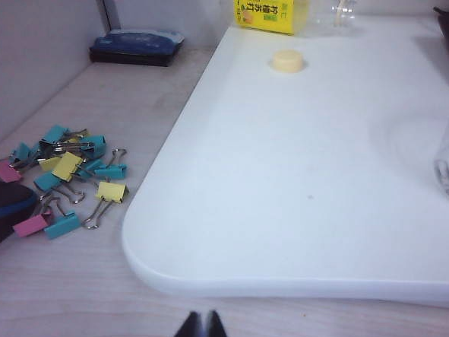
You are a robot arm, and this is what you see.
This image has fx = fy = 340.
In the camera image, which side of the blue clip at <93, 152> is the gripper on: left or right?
right
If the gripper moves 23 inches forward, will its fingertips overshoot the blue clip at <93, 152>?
yep
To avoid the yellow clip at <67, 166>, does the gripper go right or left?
right
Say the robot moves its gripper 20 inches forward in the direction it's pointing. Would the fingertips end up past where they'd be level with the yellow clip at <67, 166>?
yep
